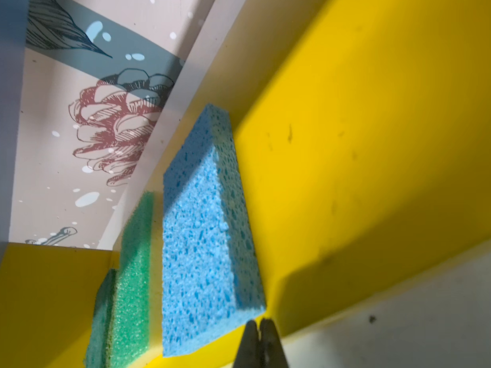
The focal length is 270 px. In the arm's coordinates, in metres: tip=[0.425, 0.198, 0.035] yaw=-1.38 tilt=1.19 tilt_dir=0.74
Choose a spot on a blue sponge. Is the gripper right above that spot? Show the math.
Blue sponge: pixel (214, 298)
Where the gripper would land: (289, 332)
Offset right in the picture ≈ -0.020 m
Offset up in the picture ≈ 0.011 m
Picture right, in the arm's axes = (cos(yaw), sin(yaw)) = (cos(-1.38), sin(-1.38)) = (0.190, -0.982)
Picture up, in the arm's axes = (-sin(yaw), cos(yaw)) = (0.982, 0.190)
Move = offset right * picture right + offset up * picture up = -0.020 * (0.190, -0.982) + 0.011 * (0.982, 0.190) = (0.007, 0.022) m
New position = tip + move = (0.425, 0.198) + (0.007, 0.022) = (0.432, 0.220) m
Distance to move = sqrt(0.007^2 + 0.022^2) = 0.023 m
Lined up (within 0.02 m)? 0.023 >= 0.02, so no
